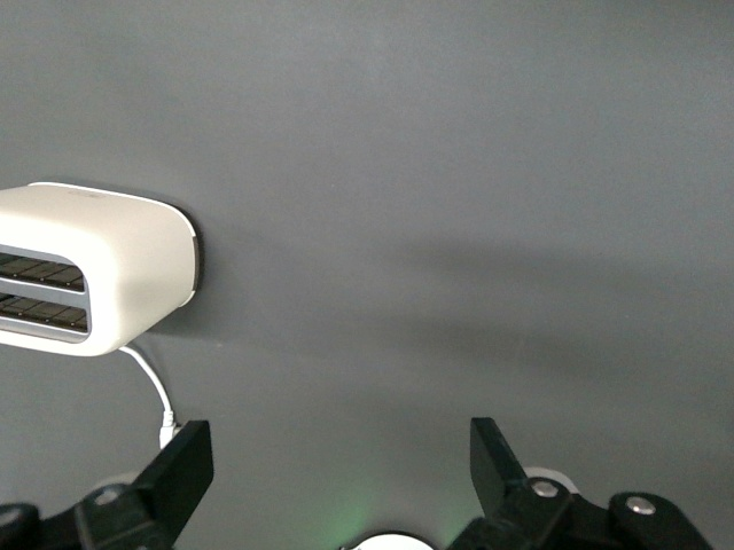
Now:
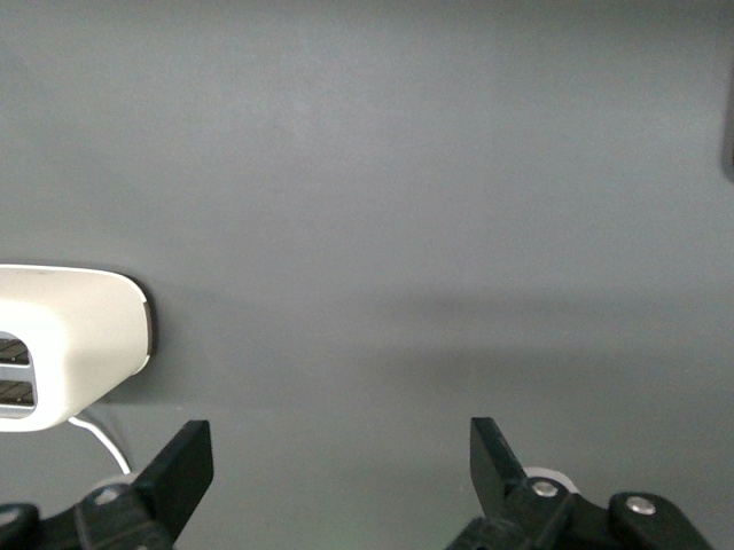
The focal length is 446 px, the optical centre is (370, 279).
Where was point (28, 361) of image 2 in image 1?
[83, 288]
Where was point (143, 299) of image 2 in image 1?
[193, 234]
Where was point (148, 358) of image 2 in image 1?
[193, 293]
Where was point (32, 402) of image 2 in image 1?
[86, 329]
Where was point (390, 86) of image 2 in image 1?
[482, 25]
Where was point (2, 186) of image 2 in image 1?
[57, 99]
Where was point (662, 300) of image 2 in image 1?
out of view
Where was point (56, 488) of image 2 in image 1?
[99, 404]
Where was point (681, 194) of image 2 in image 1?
out of view
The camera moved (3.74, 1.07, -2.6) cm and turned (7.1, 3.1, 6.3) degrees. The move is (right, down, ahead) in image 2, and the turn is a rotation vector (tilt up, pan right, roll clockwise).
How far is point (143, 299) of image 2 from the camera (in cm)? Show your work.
In image 1: (193, 234)
Lens distortion: small
With the camera's turn undone = (193, 234) rotated by (-7.1, -3.1, -6.3) degrees = (164, 310)
Disparity in x = 164 − 143 = 21 px
Pixels from centre = 164 − 370 = -206 px
Depth = (focal length × move right − pixels from centre × move ahead) / disparity = (446 × 3.74 − (-206) × (-2.6)) / 21 = (1668.04 − 535.6) / 21 = 1132.44 / 21 = 53.9 cm
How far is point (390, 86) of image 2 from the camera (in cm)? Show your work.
In image 1: (482, 25)
Lens distortion: small
With the camera's turn undone = (482, 25) rotated by (-7.1, -3.1, -6.3) degrees = (427, 87)
Disparity in x = 427 − 390 = 37 px
Pixels from centre = 427 − 370 = 57 px
Depth = (focal length × move right − pixels from centre × move ahead) / disparity = (446 × 3.74 − 57 × (-2.6)) / 37 = (1668.04 − (-148.2)) / 37 = 1816.24 / 37 = 49.1 cm
